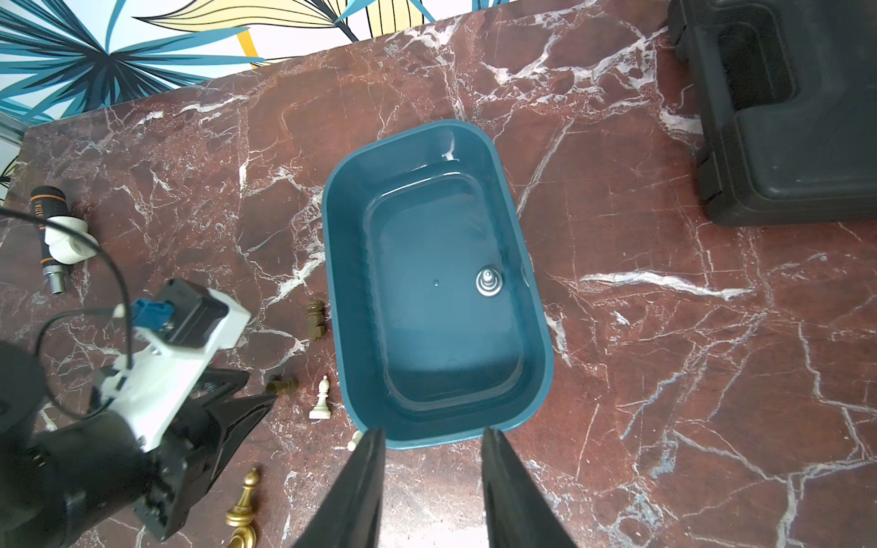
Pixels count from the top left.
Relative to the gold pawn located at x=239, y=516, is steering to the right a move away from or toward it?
away from
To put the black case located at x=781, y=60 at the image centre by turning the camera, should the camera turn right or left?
right
